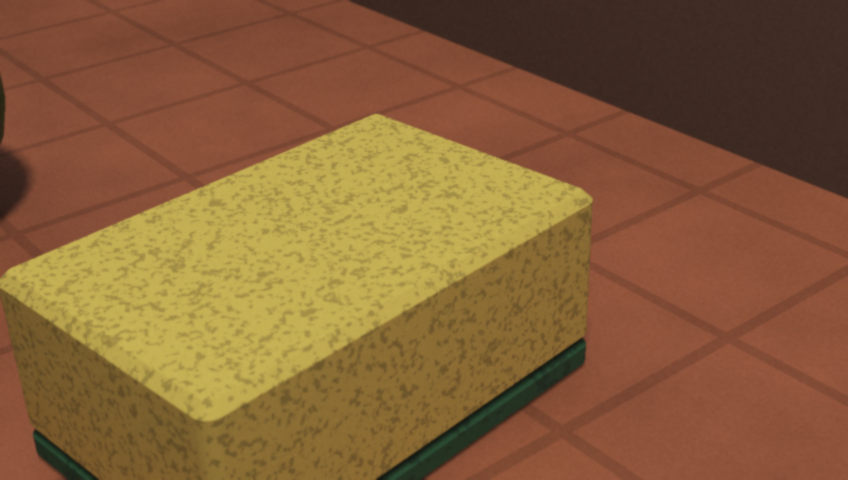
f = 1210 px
How much more depth does the surface at (785, 82) have than the sponge at pixel (306, 316)? Tell me briefly.
354 mm behind.
How much more depth does the surface at (830, 198) have than the surface at (0, 346)? Tell me briefly.
50 mm behind.
How much more depth does the surface at (746, 468) have than the surface at (268, 346)? Tell me briefly.
33 mm behind.
